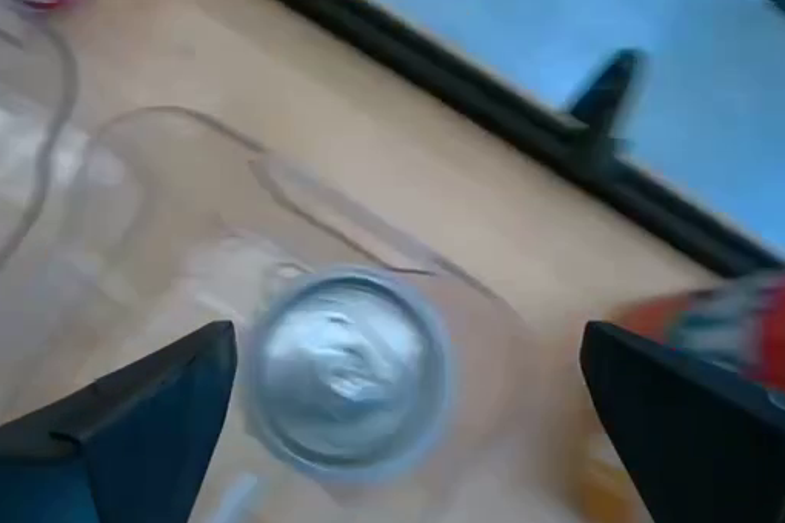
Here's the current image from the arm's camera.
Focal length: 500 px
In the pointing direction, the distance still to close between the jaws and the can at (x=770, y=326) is 6.3 centimeters.
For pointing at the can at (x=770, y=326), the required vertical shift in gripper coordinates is down.
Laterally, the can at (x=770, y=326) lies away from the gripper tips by 13.2 centimeters to the right.
